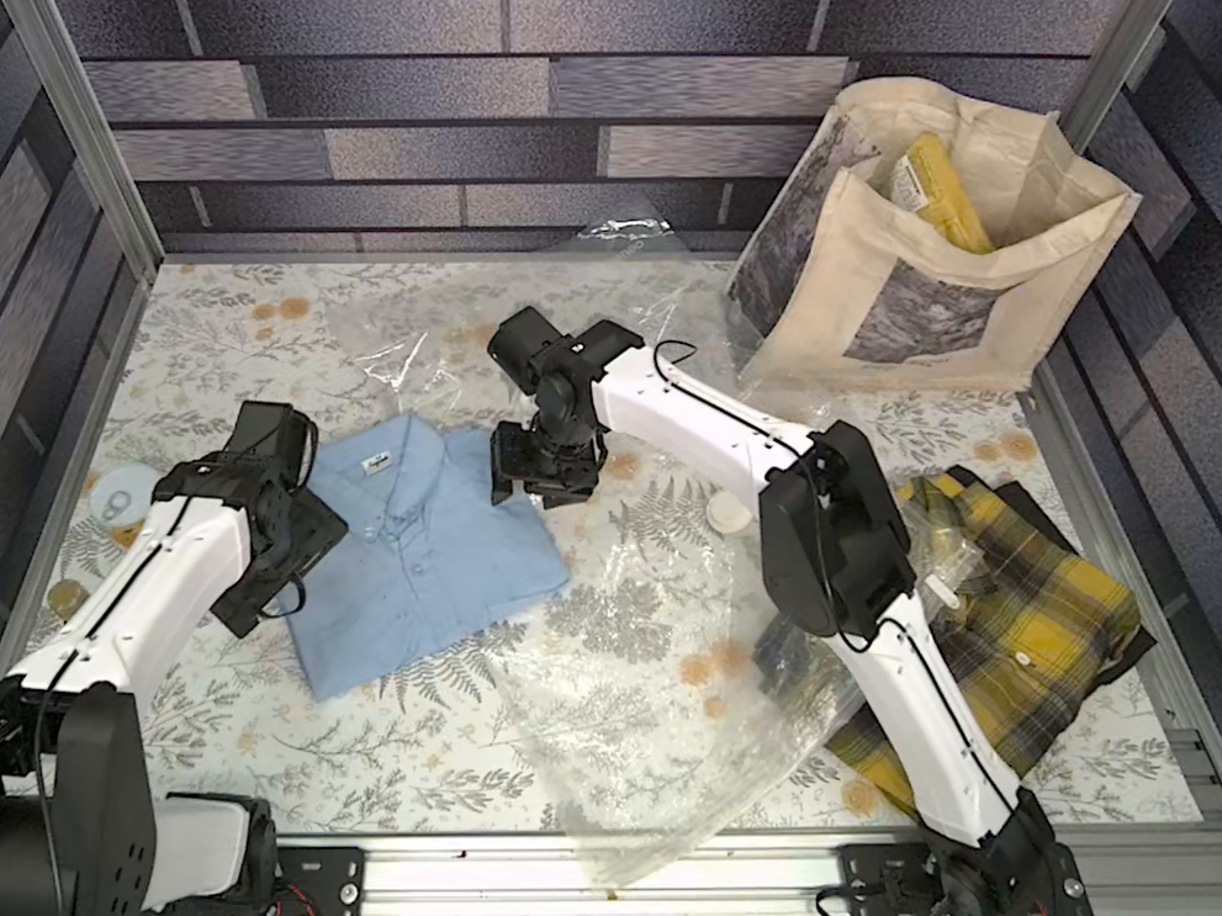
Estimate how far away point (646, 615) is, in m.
0.918
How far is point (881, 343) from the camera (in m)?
0.984
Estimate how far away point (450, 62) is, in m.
1.048
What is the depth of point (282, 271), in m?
1.225
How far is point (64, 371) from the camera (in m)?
1.067
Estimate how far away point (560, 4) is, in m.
0.992
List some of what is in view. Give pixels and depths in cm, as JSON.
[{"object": "yellow item in tote", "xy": [922, 183], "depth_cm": 99.1}, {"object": "beige canvas tote bag", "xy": [894, 234], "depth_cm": 89.1}]
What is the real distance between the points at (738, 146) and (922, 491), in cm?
48.1
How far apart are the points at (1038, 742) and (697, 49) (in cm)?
77.3
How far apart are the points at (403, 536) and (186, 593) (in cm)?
41.0
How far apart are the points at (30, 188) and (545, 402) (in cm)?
64.9
